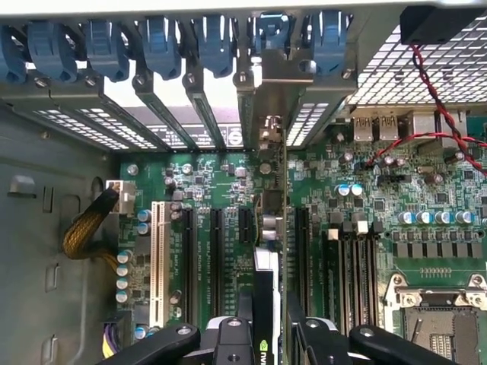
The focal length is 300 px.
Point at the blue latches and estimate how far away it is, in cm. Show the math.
Location: (217, 42)
Endpoints: (199, 48), (231, 45)
Size in pixels = √((231 − 199)² + (48 − 45)²) = 32 px
Actual size ≈ 1.1 cm
Depth = focal length × actual size ÷ size in pixels = 300 × 1.1 ÷ 32 = 10.3 cm
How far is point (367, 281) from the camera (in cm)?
21.2
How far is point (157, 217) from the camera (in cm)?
21.1
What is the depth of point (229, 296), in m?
0.22
